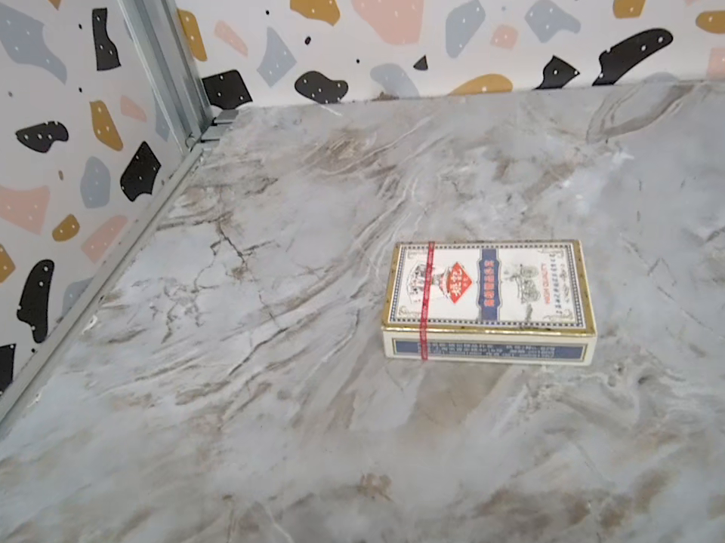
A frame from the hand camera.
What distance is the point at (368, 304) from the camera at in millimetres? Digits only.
263

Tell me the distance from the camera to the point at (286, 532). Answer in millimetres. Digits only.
181

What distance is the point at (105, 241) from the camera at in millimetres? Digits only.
413

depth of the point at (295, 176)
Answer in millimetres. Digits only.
369

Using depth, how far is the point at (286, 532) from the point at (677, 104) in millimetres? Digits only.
350

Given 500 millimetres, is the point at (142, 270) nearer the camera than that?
yep

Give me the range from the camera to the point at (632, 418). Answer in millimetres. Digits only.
197

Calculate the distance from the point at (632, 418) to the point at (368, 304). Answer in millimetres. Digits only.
126

